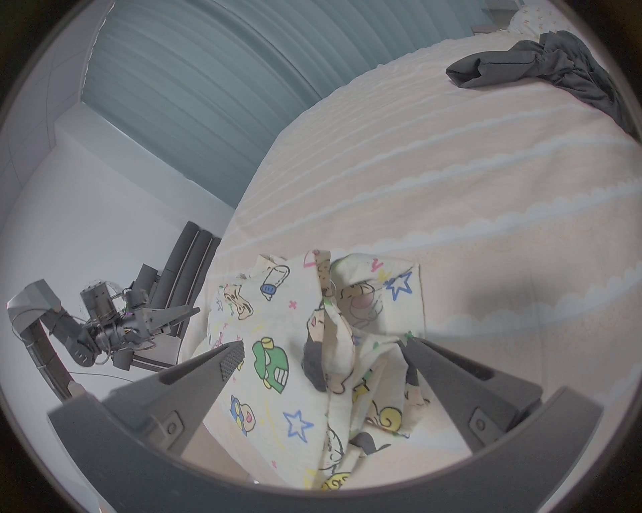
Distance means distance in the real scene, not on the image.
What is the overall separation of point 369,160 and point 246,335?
0.28 m

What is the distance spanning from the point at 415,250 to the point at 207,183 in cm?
229.9

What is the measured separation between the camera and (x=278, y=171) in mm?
523

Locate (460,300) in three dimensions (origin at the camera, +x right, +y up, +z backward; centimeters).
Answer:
(10.0, -3.2, -10.0)

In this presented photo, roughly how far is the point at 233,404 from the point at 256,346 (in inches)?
3.31

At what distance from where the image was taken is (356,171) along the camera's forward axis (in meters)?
0.25

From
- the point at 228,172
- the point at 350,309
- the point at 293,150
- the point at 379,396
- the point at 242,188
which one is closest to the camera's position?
the point at 379,396

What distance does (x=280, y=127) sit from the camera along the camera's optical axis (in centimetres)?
123.4

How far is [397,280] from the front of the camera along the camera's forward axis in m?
0.13

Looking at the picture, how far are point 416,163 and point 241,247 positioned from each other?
1.295 feet

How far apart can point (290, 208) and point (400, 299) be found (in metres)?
0.27

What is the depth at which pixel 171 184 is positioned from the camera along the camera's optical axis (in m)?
1.45

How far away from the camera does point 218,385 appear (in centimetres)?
6.2

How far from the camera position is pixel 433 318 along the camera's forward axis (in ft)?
0.35

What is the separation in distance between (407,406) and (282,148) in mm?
868

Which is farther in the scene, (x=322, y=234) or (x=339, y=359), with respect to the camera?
(x=322, y=234)

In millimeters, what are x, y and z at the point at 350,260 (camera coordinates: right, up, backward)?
(24, -3, -135)

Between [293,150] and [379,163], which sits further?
[293,150]

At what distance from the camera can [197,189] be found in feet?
5.62

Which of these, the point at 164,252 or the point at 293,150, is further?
the point at 164,252

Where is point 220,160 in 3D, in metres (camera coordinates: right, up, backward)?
(-1.047, 1.004, -1.490)

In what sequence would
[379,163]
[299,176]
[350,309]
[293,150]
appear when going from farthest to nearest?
[293,150] > [299,176] > [379,163] > [350,309]

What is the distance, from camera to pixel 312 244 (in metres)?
0.23
